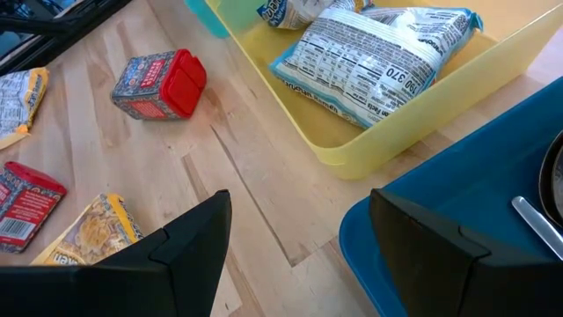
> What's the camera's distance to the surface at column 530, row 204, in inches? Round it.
7 in
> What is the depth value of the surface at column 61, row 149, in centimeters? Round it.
38 cm
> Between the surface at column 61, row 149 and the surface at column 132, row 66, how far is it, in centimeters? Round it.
17 cm
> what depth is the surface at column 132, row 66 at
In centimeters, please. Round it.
32 cm
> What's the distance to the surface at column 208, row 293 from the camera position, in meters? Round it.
0.08 m
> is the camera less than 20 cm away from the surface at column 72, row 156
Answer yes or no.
No
